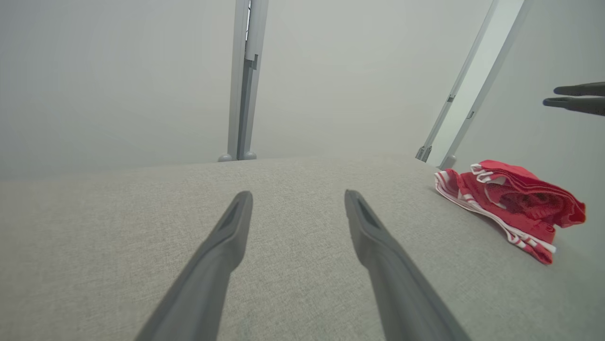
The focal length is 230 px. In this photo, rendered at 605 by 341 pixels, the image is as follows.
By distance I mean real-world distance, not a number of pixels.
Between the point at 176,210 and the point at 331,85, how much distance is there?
624 millimetres

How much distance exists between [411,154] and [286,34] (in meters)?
0.849

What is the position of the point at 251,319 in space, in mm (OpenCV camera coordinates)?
(-33, 90, 150)

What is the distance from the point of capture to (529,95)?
87.4 cm

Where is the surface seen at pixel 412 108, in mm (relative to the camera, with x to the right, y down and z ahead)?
(474, -310, 980)

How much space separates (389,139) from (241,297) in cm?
98.0

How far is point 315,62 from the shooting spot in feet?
2.142

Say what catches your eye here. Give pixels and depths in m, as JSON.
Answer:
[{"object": "garment", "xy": [515, 203], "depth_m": 0.328}]

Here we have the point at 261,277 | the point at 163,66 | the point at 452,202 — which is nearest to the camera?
the point at 261,277

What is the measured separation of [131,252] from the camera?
175 mm

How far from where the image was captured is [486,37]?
0.973 meters

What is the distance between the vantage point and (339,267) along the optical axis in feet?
0.662

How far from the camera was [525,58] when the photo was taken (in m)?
0.883

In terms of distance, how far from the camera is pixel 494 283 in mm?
227

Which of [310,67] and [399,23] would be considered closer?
[310,67]

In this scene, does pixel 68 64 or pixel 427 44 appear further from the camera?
pixel 427 44

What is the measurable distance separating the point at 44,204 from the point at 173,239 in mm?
133

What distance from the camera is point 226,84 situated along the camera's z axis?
554mm
